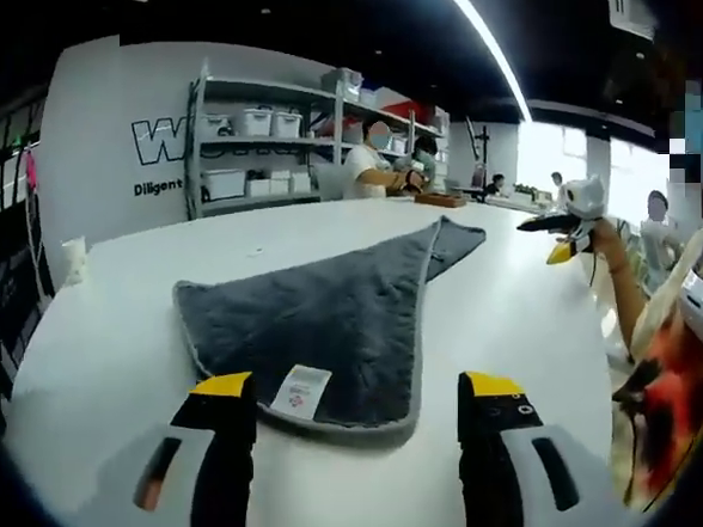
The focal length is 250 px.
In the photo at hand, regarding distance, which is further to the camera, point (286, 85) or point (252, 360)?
point (286, 85)

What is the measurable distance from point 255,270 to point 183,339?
0.641 feet

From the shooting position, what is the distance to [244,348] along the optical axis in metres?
0.197

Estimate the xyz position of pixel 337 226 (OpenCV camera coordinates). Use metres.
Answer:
(-0.039, -0.105, 0.717)

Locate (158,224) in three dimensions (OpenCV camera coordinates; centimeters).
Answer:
(-191.8, -39.3, 195.9)

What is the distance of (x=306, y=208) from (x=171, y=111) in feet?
6.958

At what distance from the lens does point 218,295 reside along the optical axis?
0.272 meters

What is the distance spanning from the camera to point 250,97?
6.986 feet

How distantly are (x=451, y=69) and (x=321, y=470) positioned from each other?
15.316 feet

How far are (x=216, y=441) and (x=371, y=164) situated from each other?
177.8 centimetres

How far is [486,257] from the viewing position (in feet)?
1.610

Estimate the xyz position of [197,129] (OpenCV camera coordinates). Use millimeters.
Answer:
(-1197, -1041, 1502)

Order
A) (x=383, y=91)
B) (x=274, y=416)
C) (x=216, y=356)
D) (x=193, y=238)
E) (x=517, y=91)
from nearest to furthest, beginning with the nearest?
(x=274, y=416)
(x=216, y=356)
(x=193, y=238)
(x=517, y=91)
(x=383, y=91)

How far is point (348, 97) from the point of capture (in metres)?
2.542

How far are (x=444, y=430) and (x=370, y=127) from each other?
1931 millimetres

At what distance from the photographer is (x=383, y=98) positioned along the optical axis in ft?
12.447

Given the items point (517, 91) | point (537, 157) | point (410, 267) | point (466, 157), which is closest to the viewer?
point (410, 267)

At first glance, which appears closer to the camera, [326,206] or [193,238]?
[193,238]

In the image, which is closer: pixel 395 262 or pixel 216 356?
pixel 216 356

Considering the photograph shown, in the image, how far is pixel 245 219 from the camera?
0.840 m

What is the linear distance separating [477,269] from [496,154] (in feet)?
19.968

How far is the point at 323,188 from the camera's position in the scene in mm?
1827

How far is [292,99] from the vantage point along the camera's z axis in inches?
94.78
